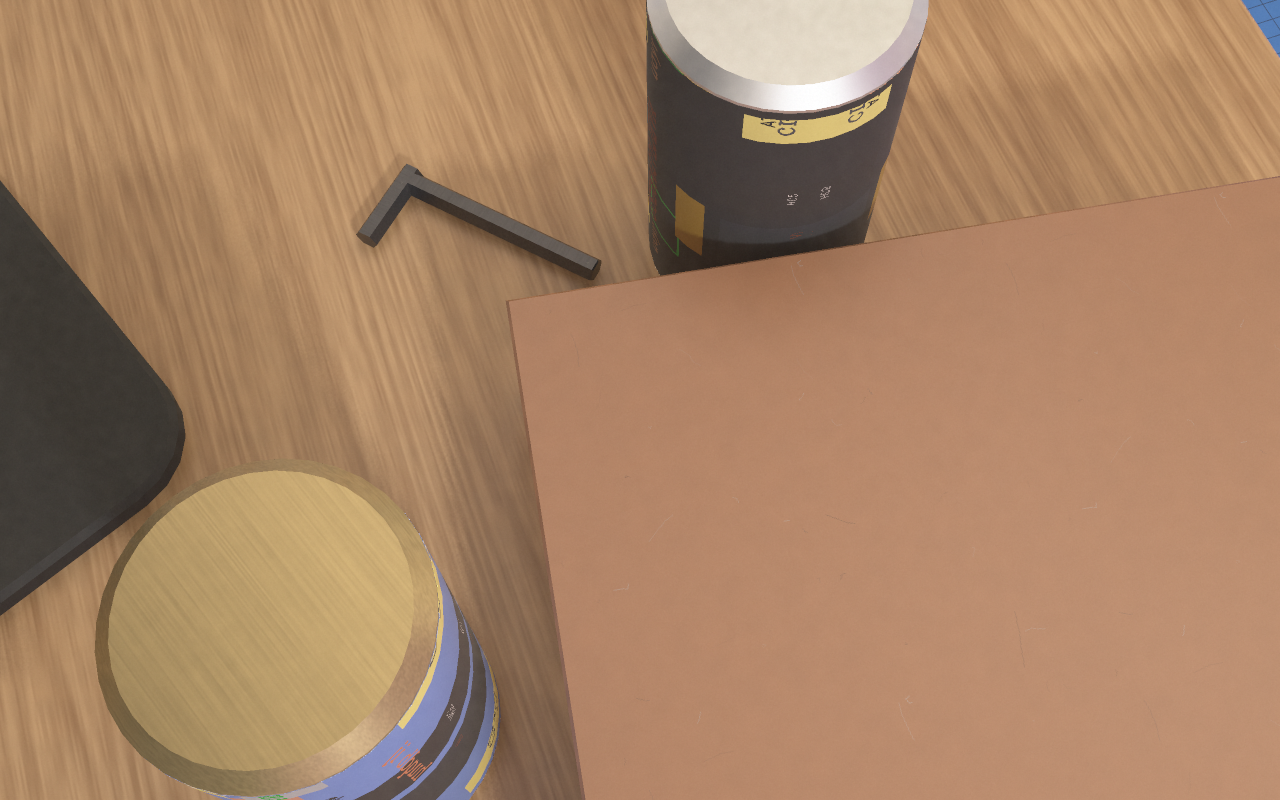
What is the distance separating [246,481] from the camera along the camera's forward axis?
0.884 feet

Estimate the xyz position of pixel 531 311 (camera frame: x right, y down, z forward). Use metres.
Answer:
(-0.028, -0.023, 0.348)

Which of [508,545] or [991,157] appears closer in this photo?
[508,545]

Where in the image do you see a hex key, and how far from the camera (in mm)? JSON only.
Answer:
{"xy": [474, 216], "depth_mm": 425}

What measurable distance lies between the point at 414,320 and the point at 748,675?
167 mm

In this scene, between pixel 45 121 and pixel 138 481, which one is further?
pixel 45 121

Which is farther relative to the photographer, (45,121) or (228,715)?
(45,121)

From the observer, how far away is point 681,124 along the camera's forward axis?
330 millimetres

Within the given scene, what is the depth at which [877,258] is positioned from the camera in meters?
0.35

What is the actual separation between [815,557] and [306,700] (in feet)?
0.41

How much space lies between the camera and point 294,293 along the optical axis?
1.387ft

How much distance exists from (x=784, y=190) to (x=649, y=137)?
46 millimetres

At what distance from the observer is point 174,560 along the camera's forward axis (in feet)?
0.86

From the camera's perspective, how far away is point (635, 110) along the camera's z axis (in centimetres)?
44.7

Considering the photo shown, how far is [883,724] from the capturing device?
12.10 inches

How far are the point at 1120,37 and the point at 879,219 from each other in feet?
0.36

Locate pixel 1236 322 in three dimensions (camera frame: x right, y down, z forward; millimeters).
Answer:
(151, -20, 345)

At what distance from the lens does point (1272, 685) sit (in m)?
0.31
